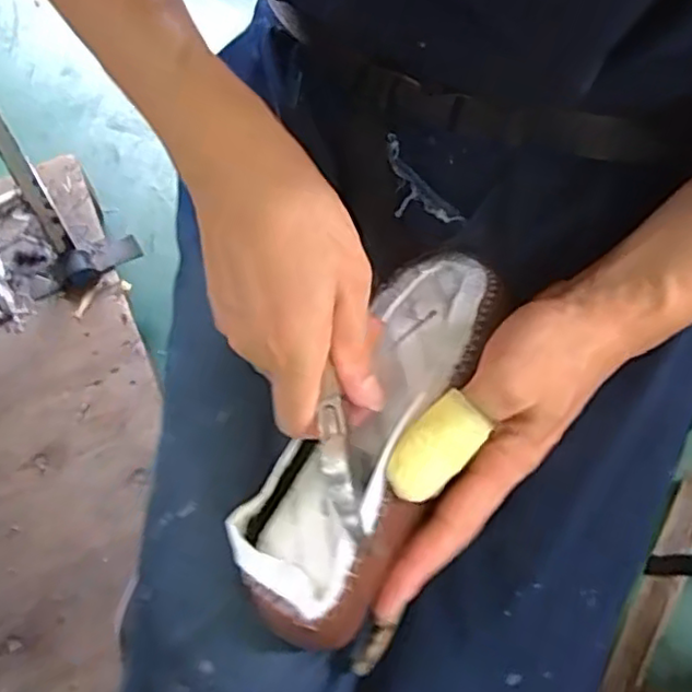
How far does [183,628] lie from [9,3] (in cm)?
138.8

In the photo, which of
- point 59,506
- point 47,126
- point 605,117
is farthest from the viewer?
point 47,126

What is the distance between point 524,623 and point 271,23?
37.5 centimetres

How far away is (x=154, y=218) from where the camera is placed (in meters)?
1.112

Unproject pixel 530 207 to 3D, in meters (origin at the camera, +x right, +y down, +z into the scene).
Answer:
(0.104, -0.080, 0.397)

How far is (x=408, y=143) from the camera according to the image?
40.1 cm

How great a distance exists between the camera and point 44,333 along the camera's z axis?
37.08 inches

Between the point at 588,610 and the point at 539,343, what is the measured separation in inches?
6.24

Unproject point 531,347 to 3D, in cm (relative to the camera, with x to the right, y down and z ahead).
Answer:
(8.7, -0.2, 34.0)

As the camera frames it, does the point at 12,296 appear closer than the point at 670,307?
No

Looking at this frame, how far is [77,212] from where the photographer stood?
1.008 m

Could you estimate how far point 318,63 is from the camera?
396 mm

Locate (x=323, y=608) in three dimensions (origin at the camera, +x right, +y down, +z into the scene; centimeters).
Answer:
(-1.1, 11.3, 33.0)

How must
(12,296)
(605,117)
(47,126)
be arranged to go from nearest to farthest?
1. (605,117)
2. (12,296)
3. (47,126)

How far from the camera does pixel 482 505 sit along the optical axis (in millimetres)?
359

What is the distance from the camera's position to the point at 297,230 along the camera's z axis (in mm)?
312

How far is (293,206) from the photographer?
0.312 metres

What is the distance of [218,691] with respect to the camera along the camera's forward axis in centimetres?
36.7

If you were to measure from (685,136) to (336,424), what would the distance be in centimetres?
24.0

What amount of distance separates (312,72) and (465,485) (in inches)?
9.63

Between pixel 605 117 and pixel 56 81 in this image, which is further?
pixel 56 81

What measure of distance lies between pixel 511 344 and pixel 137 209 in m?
0.902
